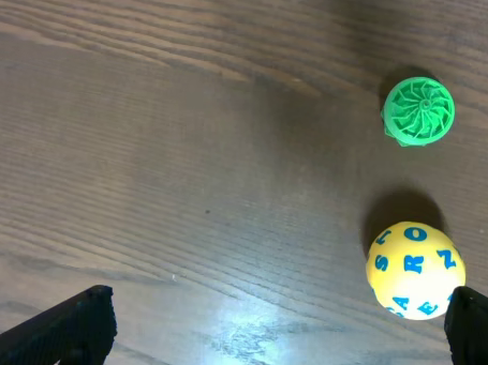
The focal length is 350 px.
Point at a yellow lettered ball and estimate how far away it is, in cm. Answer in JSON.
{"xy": [416, 267], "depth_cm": 21.8}
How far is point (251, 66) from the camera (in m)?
0.30
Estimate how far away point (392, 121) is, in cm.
26.3
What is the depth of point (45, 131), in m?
0.31
